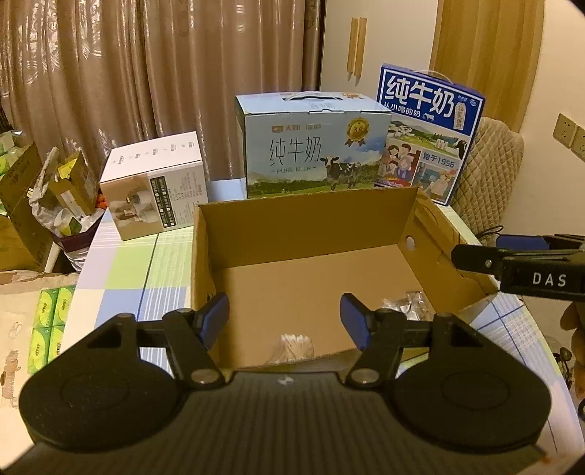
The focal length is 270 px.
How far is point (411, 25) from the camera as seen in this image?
0.49 m

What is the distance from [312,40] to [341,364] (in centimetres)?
133.0

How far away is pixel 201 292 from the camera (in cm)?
26.4

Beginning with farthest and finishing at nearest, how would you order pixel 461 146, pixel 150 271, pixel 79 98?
pixel 79 98 > pixel 461 146 > pixel 150 271

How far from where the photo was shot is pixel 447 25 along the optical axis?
0.41m

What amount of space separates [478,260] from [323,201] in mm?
232

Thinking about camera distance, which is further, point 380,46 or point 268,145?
point 380,46

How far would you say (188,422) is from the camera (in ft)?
0.14

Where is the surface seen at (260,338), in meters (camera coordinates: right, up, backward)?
(-0.035, -0.139, -0.343)

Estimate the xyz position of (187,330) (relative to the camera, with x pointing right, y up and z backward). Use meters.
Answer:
(-0.033, -0.032, -0.082)

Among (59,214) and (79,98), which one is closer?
(59,214)

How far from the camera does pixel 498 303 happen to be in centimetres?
37.9

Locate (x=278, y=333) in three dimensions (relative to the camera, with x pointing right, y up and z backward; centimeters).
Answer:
(-1.1, -13.4, -35.0)

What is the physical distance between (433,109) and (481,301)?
400mm

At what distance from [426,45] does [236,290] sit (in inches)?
26.88

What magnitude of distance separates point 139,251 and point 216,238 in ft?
0.58

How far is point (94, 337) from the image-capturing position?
6.7 cm

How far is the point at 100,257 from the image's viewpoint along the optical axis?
419mm

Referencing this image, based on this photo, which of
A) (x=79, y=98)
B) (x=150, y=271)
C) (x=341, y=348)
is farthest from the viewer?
(x=79, y=98)

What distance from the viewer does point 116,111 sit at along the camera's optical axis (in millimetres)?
1081

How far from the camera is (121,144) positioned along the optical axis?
3.979 feet

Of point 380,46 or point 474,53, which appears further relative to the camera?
point 380,46

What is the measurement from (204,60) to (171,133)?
0.41 meters
